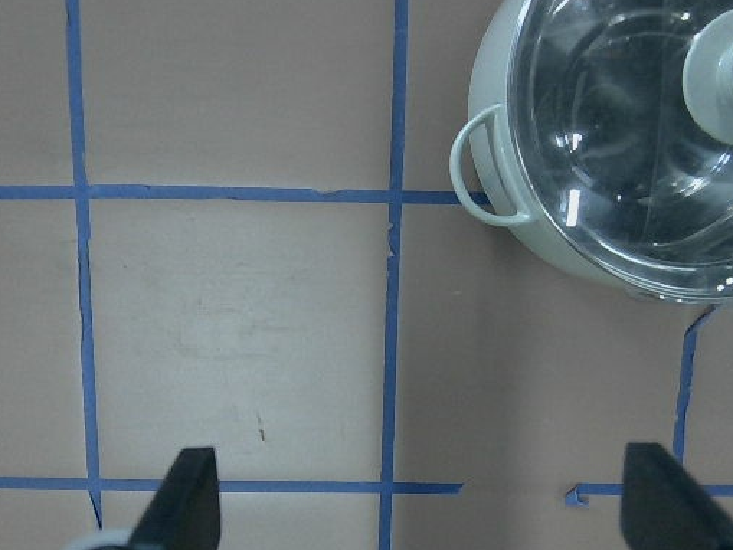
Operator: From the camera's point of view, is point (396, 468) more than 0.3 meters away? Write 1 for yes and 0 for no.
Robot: 1
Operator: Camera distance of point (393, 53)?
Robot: ~50.3 centimeters
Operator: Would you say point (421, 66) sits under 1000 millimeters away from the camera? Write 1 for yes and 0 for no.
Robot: 1
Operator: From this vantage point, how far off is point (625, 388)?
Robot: ~53.6 centimeters
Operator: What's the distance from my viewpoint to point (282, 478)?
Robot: ~54.2 centimeters
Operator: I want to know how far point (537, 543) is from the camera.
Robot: ~55.1 centimeters
